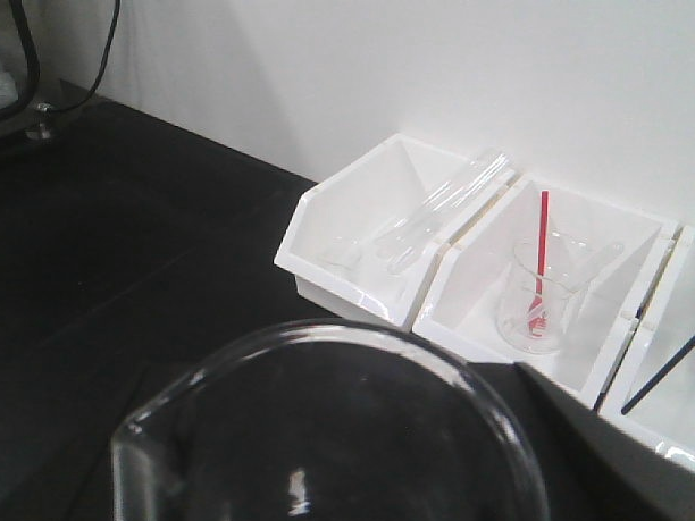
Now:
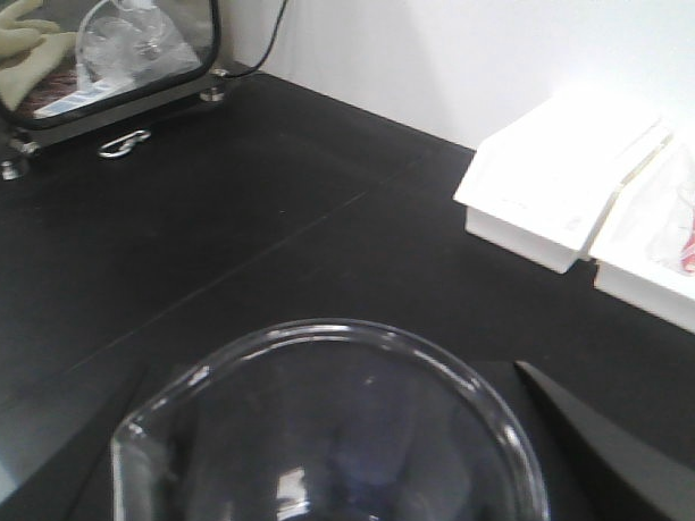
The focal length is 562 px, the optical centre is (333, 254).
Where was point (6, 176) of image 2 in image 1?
out of view
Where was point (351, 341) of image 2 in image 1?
moved
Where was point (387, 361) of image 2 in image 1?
moved
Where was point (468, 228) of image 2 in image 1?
[300, 292]
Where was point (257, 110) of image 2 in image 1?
[89, 148]
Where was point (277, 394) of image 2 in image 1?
moved
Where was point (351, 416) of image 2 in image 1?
moved
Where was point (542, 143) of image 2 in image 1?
[386, 185]
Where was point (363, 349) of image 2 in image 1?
moved
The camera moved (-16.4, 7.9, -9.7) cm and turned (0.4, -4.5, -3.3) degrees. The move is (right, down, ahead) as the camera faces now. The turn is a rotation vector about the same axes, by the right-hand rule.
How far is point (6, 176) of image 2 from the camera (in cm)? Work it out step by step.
Match in image 1: out of view, so can't triangulate
Depth by eye ≈ 80.5 cm
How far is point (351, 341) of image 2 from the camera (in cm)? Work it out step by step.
Match in image 1: it moved, so can't triangulate
Depth by eye ≈ 10.9 cm
